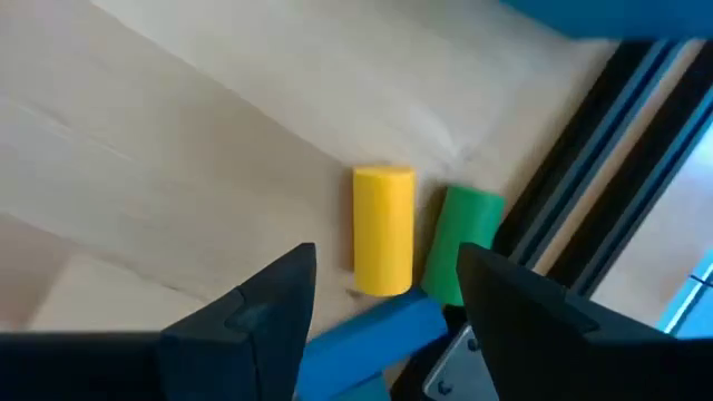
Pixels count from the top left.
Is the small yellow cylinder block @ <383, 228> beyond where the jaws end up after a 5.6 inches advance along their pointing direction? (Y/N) N
